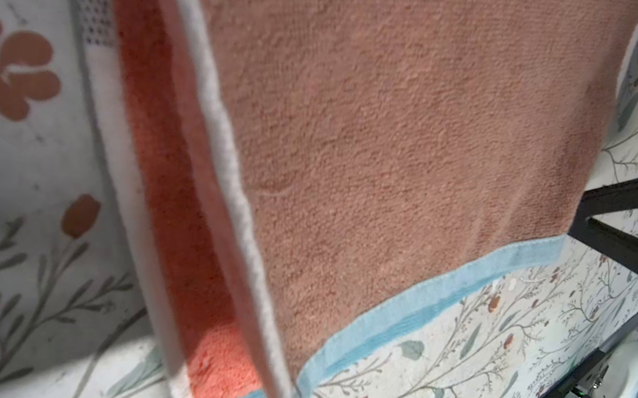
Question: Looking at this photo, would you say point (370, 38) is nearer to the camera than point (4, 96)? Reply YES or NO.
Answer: NO

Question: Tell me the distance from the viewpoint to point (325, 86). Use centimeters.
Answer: 9.8

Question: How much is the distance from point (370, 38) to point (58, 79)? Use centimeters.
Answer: 7.0

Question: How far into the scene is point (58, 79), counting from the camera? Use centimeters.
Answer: 7.4

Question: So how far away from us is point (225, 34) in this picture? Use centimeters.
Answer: 8.3

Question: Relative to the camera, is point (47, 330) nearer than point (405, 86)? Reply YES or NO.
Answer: YES

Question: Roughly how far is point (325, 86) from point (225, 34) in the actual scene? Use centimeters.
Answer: 2.7

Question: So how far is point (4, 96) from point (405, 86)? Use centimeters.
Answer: 9.4

